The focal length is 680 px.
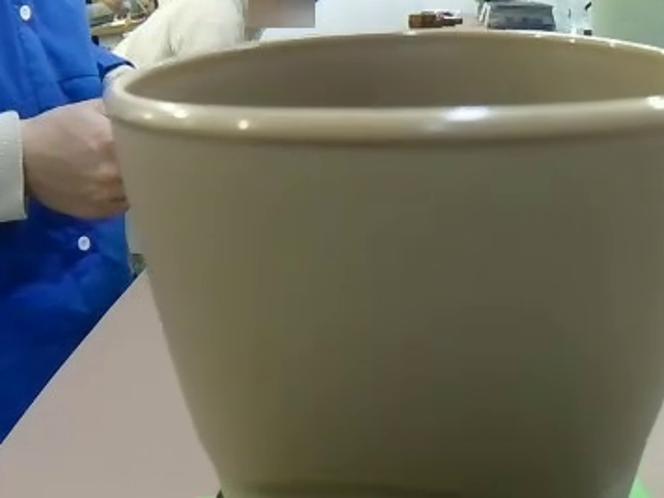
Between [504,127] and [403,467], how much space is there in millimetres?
34

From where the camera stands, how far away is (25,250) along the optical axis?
52.2 cm

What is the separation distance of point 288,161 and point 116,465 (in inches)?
9.46

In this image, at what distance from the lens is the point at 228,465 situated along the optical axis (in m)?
0.073

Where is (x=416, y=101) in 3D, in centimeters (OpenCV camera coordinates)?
(1.4, -2.5, 11.3)

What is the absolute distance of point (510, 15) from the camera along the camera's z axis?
7.141 feet

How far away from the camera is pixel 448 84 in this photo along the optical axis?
111 millimetres

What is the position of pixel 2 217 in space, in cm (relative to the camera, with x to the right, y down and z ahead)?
(-24.5, -2.5, 46.2)

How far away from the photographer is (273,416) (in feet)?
0.208

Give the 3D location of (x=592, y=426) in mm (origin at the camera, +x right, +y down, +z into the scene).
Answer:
(26, 18, 62)

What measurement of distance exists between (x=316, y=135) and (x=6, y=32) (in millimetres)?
546

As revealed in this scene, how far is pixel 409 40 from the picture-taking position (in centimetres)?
11.2

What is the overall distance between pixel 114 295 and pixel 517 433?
1.926ft

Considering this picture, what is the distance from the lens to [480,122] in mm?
47

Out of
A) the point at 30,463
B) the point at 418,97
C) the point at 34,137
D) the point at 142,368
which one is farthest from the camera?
the point at 34,137

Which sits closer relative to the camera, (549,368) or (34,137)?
(549,368)

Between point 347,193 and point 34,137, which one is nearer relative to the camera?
point 347,193

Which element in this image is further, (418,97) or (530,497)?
(418,97)

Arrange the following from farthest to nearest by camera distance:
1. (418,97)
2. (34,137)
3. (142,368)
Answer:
(34,137), (142,368), (418,97)

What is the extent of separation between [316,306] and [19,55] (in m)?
0.547

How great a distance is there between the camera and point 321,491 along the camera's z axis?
0.067 meters

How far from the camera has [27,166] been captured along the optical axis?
0.456 m

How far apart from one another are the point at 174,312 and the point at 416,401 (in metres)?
0.026
